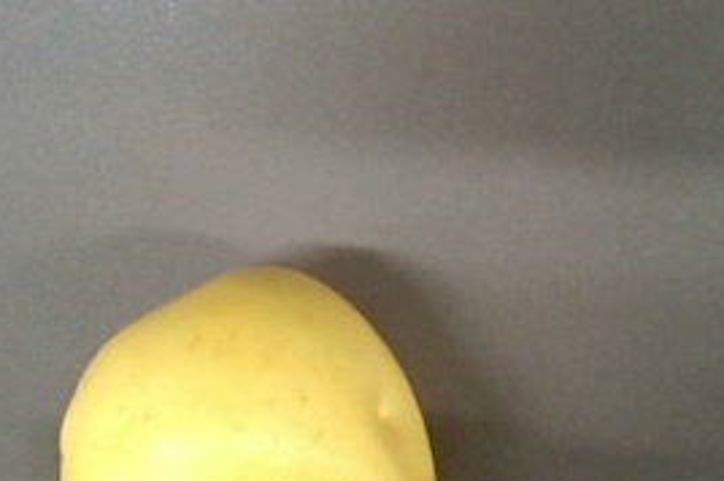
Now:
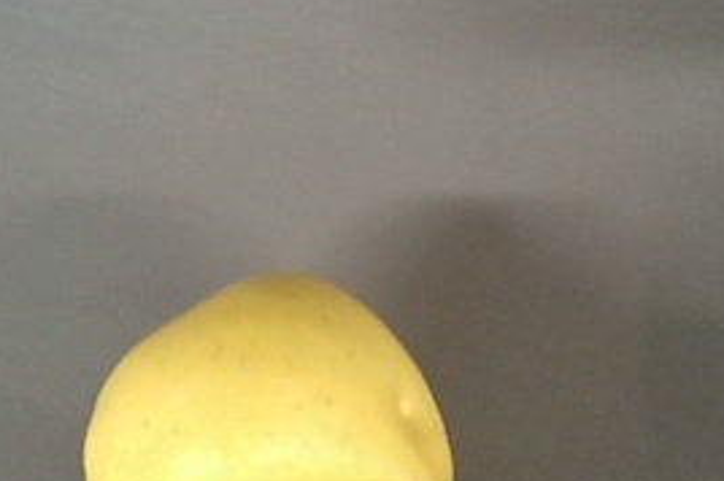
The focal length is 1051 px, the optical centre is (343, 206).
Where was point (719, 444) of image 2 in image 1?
out of view
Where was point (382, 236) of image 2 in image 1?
out of view
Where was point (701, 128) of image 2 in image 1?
out of view
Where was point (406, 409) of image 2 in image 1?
moved
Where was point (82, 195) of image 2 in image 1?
[709, 436]
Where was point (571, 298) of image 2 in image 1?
out of view
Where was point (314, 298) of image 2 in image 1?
moved
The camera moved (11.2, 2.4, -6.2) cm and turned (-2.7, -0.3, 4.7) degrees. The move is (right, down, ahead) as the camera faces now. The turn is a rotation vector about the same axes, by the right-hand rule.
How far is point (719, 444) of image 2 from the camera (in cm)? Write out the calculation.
Same point in image 1: out of view, so can't triangulate
Estimated depth ≈ 21.3 cm
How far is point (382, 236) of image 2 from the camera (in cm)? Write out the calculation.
Same point in image 1: out of view, so can't triangulate
Estimated depth ≈ 21.1 cm
